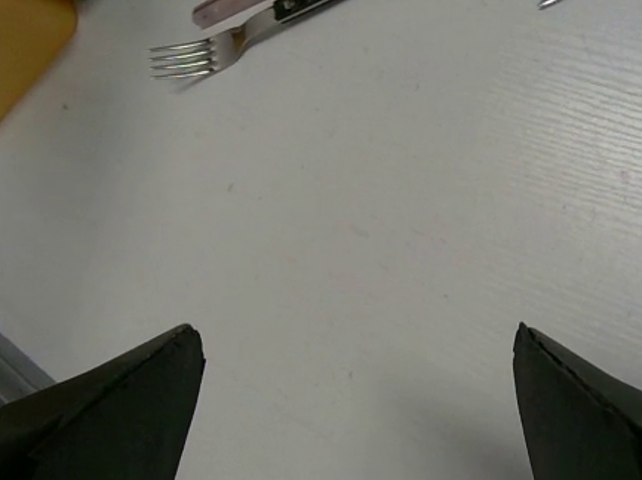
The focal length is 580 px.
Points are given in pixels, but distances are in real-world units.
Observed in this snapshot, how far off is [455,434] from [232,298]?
0.167 metres

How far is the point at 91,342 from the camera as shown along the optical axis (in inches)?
18.12

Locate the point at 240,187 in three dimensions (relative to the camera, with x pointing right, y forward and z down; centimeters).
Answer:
(-5.0, 37.8, -3.3)

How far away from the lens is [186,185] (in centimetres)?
40.8

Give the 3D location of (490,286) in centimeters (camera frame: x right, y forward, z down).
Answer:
(8.2, 27.6, 2.3)

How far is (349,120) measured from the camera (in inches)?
13.08

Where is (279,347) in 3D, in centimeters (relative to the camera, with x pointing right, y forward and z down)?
(-2.4, 35.1, 6.5)

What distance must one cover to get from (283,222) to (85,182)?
0.205m

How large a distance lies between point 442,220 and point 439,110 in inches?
2.24

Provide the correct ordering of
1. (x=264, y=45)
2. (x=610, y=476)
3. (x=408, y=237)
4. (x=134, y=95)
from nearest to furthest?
(x=610, y=476), (x=408, y=237), (x=264, y=45), (x=134, y=95)

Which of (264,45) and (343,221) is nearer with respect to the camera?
(343,221)

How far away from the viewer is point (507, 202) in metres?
0.274

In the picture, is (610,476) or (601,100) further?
(601,100)

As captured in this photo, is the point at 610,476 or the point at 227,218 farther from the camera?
the point at 227,218

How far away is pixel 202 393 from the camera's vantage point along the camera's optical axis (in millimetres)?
387

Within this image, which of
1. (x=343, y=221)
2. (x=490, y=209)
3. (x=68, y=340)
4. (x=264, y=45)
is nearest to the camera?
(x=490, y=209)

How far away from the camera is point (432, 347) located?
292 millimetres

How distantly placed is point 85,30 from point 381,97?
0.946ft

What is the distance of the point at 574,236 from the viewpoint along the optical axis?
0.835 ft

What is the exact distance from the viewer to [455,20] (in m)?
0.298

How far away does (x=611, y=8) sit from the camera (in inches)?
9.95

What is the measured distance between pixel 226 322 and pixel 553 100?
235 mm

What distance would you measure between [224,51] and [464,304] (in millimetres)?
230
